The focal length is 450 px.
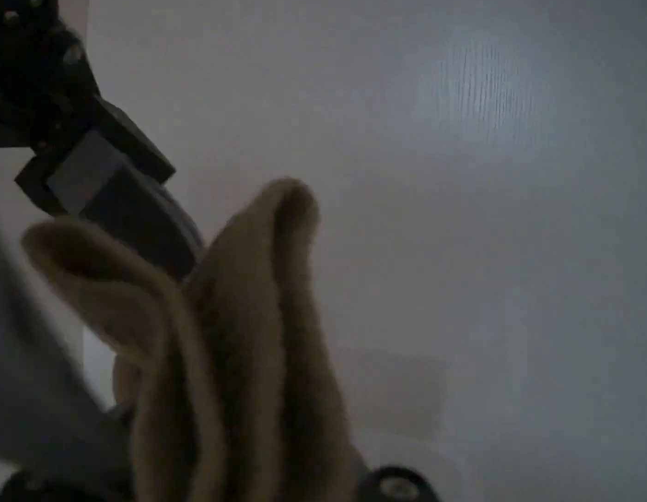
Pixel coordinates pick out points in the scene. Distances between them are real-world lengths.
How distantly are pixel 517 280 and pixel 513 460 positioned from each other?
0.181 m

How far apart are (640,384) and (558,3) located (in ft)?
1.197

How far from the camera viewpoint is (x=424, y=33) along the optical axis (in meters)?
0.459

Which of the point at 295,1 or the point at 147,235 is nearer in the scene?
the point at 147,235

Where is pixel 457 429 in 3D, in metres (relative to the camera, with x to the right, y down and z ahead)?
(0.141, 0.181, 0.468)

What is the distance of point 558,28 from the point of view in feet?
1.400

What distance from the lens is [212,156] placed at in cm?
52.6

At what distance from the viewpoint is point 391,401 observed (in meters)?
0.485

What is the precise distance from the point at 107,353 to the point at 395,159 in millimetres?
455

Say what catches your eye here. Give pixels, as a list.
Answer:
- socks [238,423]

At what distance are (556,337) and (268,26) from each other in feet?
1.444

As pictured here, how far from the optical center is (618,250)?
0.425m

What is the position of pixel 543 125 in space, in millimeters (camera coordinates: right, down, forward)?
(208, -117, 437)

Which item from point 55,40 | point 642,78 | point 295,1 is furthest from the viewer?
point 295,1

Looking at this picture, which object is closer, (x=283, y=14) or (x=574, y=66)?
(x=574, y=66)

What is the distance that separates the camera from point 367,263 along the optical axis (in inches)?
19.14

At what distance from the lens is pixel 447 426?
1.545ft

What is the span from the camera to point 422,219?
469 millimetres
